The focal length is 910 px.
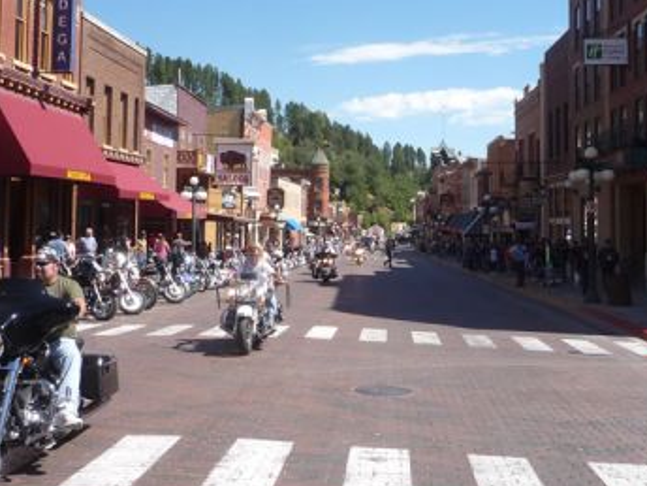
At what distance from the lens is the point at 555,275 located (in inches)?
1503

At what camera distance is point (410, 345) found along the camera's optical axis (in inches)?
658

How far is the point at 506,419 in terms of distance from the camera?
10.1 m

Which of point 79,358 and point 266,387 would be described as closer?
point 79,358

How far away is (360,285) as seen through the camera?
36.5m

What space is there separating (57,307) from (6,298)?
1.36 feet

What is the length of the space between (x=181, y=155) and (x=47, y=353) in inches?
1633

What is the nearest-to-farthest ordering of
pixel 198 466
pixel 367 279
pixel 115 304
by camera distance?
pixel 198 466 → pixel 115 304 → pixel 367 279

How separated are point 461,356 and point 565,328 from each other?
265 inches

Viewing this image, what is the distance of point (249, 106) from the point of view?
258 ft

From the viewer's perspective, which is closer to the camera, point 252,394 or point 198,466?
point 198,466

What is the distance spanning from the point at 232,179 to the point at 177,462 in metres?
37.0

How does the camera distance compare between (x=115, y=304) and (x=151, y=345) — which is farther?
(x=115, y=304)

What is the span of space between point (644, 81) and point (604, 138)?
4.40m

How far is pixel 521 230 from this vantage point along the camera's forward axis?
197ft

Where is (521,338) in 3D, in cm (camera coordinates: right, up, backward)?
(403, -192, -1878)

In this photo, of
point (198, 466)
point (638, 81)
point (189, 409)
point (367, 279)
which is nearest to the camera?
point (198, 466)

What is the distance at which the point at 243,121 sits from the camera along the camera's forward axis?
3050 inches

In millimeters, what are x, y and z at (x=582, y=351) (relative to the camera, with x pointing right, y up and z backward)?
(4662, -1937, -16716)

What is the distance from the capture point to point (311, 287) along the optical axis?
1359 inches

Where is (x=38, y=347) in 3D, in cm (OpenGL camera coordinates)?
(-233, -85, -748)

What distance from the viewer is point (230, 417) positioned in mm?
9704

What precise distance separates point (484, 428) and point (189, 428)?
3.01m
